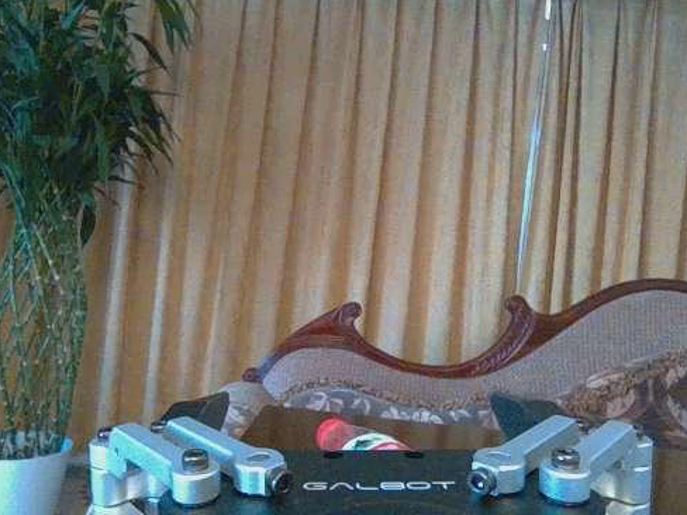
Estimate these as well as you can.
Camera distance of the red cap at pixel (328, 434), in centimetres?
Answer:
The depth is 46.7 centimetres.
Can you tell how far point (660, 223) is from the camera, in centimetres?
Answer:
Around 242.0 centimetres.
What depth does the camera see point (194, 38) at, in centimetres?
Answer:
Estimated at 242.2 centimetres.
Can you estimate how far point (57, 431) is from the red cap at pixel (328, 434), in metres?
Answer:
They're about 1.700 metres apart.
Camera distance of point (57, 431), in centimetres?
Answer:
181.0 centimetres.
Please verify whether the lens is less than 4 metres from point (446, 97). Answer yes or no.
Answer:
yes
